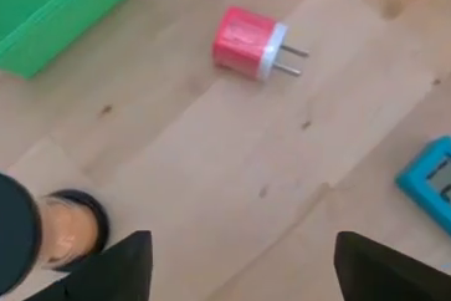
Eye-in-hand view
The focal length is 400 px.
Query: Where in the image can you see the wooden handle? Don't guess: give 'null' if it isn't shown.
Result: null
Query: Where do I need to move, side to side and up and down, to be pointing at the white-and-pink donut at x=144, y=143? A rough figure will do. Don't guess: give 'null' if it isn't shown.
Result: null
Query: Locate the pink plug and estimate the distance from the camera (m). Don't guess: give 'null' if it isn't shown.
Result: x=247, y=44, 0.22 m
